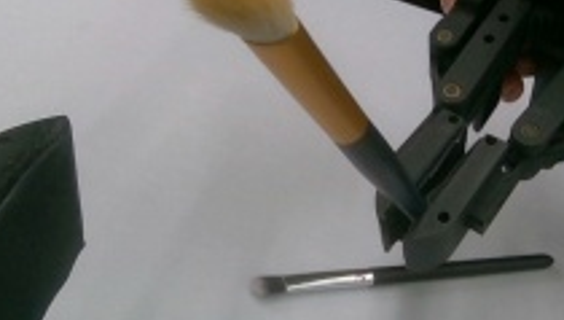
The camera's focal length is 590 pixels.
The z-distance from the camera to the spot at pixel x=251, y=65 is 37 centimeters.
Along the camera's viewing axis, the spot at pixel x=286, y=44 is 7 centimeters out.
Between the large brush at x=299, y=57 and the spot at pixel x=119, y=82, the distance is 27 centimeters.
